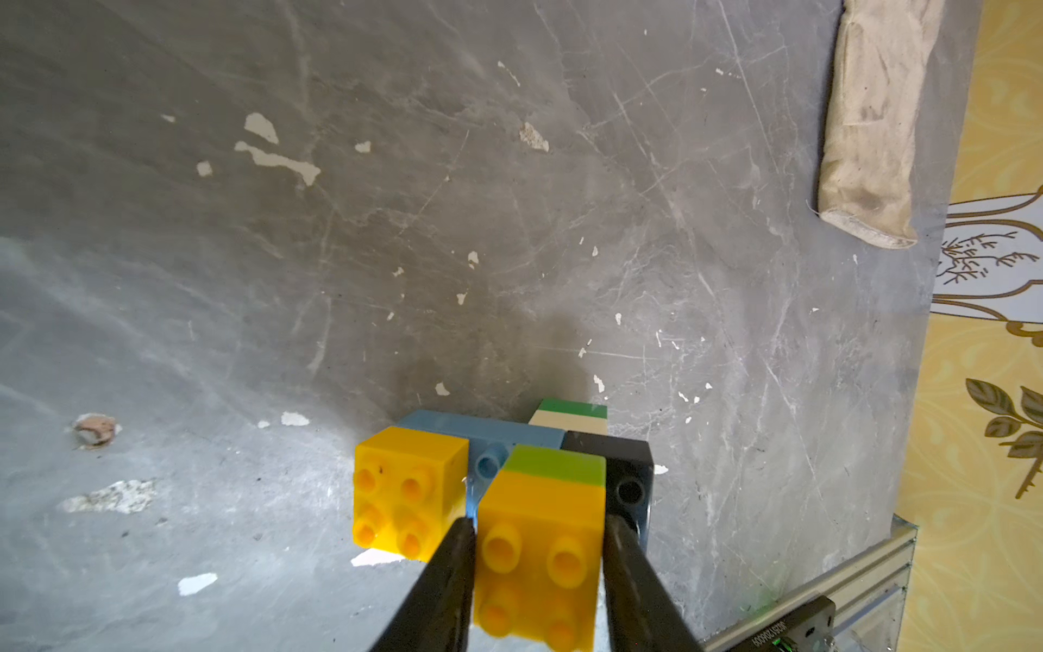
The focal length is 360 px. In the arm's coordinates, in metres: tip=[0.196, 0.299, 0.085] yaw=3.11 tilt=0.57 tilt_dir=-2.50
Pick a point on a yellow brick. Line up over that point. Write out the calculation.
Yellow brick: pixel (410, 465)
Spot straight below the gripper: (537, 535)
Offset right in the image ≈ -0.027 m
Offset up in the image ≈ 0.010 m
Image right, in the arm's axes = (cos(yaw), sin(yaw)) = (cos(3.11), sin(3.11)) = (-1.000, 0.032)
Image up, in the arm's axes = (-sin(yaw), cos(yaw)) = (-0.032, -1.000)
Move = offset right * image right + offset up * image up = -0.027 * (-1.000, 0.032) + 0.010 * (-0.032, -1.000) = (0.027, -0.011) m
Target = tip + move = (0.196, 0.299) + (0.027, -0.011) = (0.223, 0.288) m
Length of the move = sqrt(0.027^2 + (-0.011)^2) = 0.029 m
Lined up before the move (within 0.02 m)? 0.029 >= 0.02, so no
